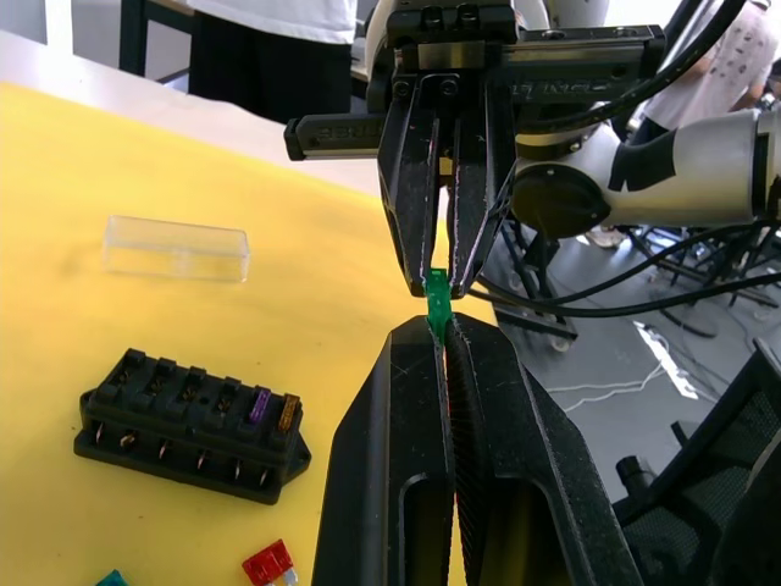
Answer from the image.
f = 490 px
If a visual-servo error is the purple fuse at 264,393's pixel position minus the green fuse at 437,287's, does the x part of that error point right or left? Left
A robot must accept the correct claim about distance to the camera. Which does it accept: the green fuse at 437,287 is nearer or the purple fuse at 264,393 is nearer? The green fuse is nearer
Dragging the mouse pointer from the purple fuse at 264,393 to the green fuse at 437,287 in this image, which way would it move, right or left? Right
